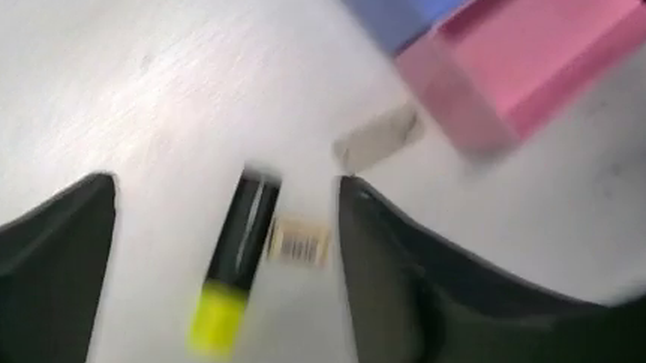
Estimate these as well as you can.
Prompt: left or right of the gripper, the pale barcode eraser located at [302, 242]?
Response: right

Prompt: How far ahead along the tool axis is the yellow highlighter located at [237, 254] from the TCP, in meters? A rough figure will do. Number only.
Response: 0.07

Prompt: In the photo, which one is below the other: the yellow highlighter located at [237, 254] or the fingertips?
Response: the yellow highlighter located at [237, 254]

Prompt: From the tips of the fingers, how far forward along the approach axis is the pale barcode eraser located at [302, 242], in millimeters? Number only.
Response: 77

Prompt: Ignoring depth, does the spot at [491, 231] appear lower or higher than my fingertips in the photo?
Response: lower

